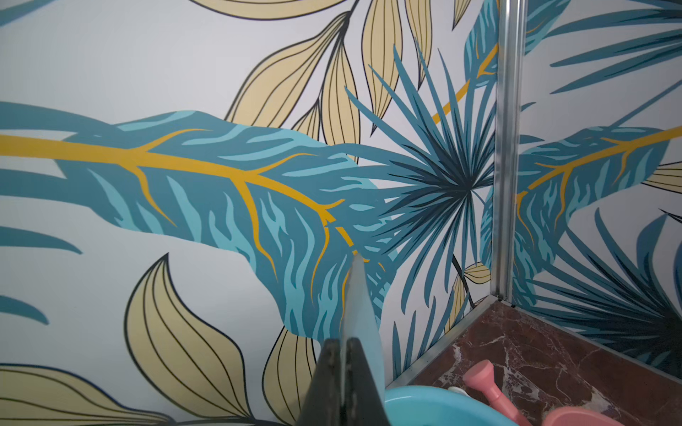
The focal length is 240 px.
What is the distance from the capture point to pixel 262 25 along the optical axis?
25.3 centimetres

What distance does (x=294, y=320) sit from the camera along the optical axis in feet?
1.062

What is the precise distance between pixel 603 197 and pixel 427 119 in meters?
0.343

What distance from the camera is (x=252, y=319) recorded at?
0.958ft

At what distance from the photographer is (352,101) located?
32.4 cm

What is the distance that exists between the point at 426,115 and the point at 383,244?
0.218 m

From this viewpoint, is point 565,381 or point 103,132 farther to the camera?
point 565,381

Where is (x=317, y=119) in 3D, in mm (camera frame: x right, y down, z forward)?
(-28, -109, 301)

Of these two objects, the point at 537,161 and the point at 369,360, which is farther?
the point at 537,161

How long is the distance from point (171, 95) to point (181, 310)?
7.84 inches

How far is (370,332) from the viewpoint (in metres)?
0.107

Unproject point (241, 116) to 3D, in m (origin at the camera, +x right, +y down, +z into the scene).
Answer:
(-0.105, -0.095, 0.255)

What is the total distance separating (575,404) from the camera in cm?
35.7

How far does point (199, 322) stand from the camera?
0.855 feet

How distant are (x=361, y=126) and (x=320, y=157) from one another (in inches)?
3.09

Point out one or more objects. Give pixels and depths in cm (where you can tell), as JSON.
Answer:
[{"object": "corner posts", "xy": [506, 147], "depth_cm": 50.5}, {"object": "light blue plastic trowel", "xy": [360, 306]}]

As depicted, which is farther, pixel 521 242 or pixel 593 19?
pixel 521 242

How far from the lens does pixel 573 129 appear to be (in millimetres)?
434
